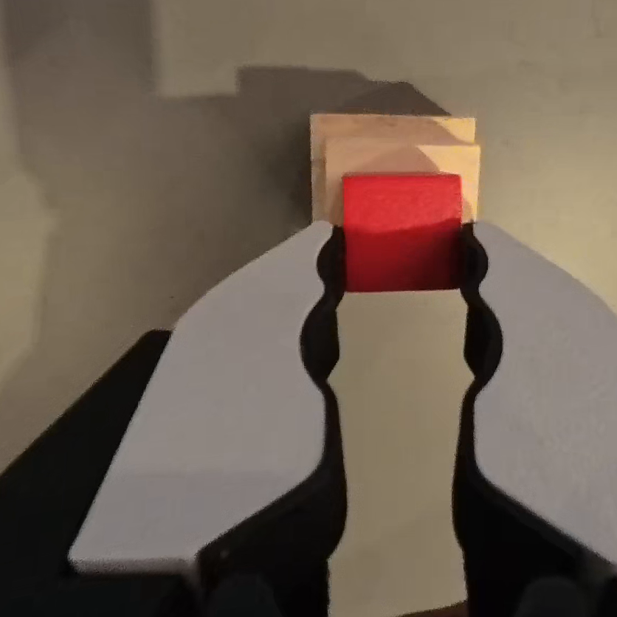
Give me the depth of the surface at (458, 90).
The depth is 21.7 centimeters.
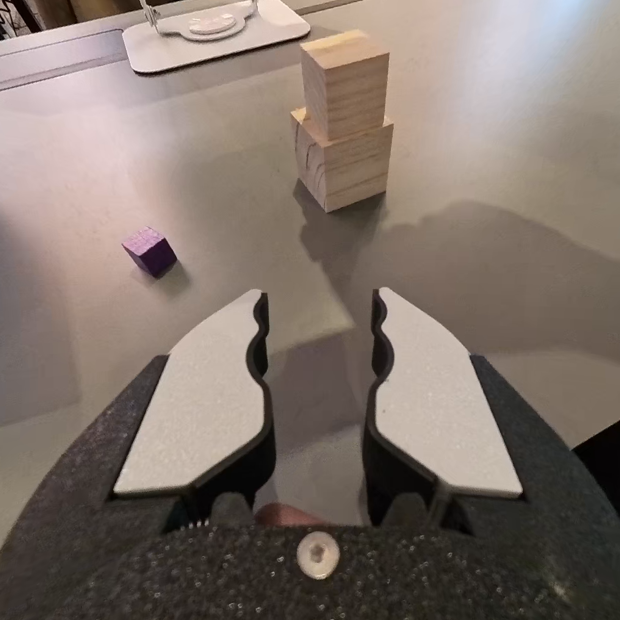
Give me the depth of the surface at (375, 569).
The depth is 4.6 centimeters.
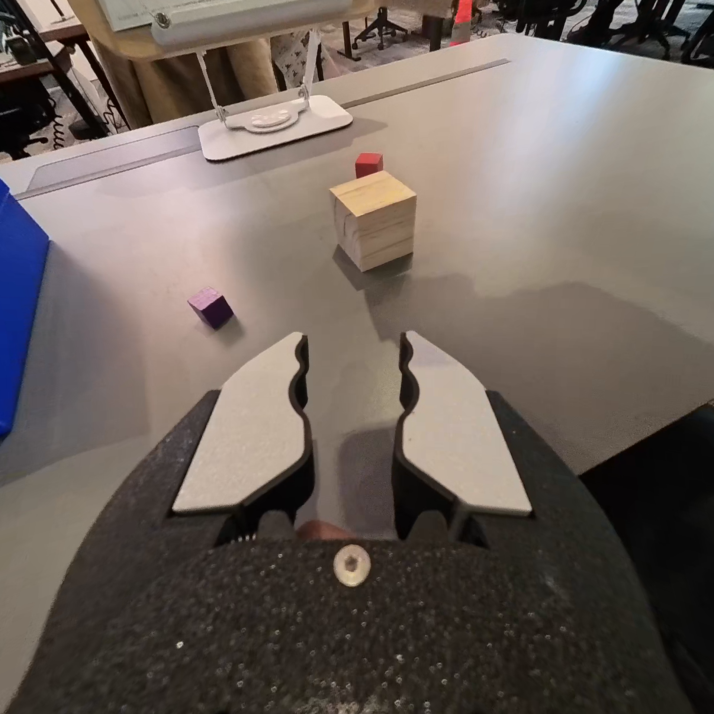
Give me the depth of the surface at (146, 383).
The depth is 21.1 centimeters.
